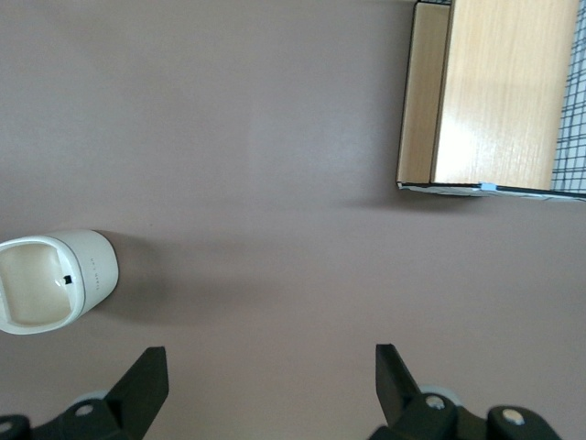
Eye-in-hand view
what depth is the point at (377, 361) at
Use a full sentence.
The depth of the point at (377, 361) is 5.3 in.
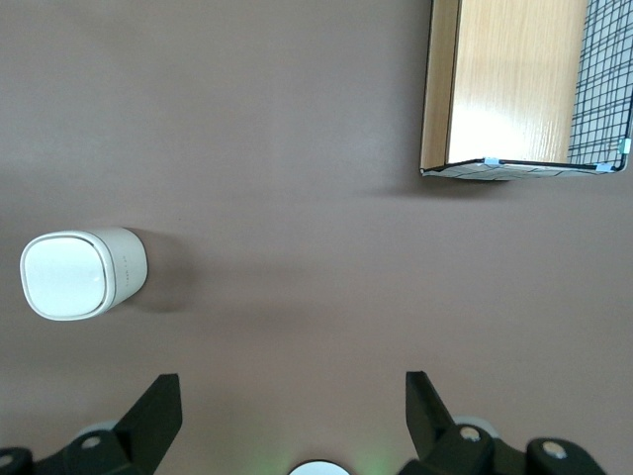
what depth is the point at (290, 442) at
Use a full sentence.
The depth of the point at (290, 442) is 28.2 in.
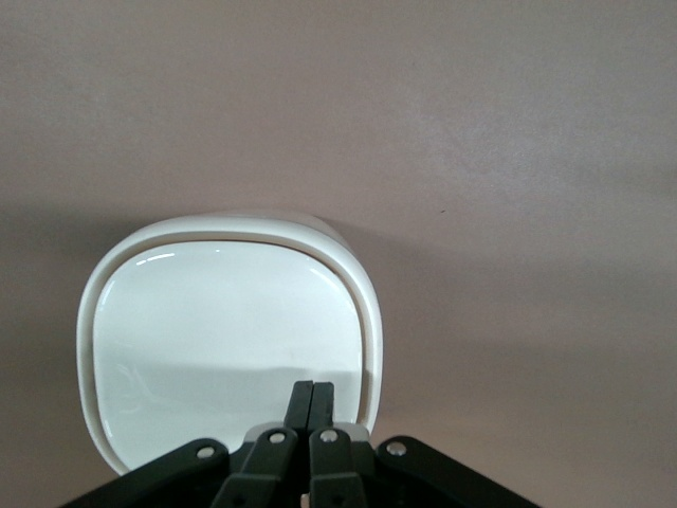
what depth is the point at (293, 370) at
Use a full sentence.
The depth of the point at (293, 370) is 6.6 in.
